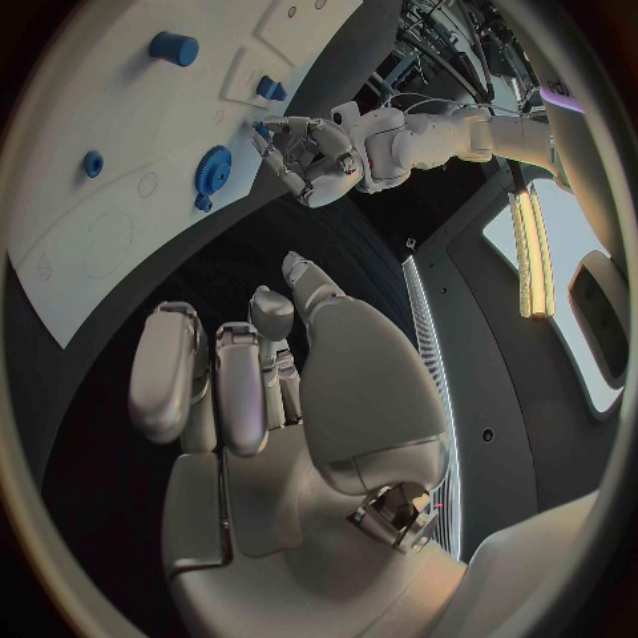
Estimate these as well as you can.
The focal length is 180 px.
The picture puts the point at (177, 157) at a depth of 0.13 m.
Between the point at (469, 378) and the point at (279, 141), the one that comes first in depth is the point at (279, 141).
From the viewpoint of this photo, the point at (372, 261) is 1.90 m away.
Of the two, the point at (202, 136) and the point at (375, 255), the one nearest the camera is the point at (202, 136).
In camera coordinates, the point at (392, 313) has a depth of 1.76 m.
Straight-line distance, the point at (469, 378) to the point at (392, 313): 0.93 m.
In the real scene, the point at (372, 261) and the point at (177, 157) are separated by 1.98 m, point to point.
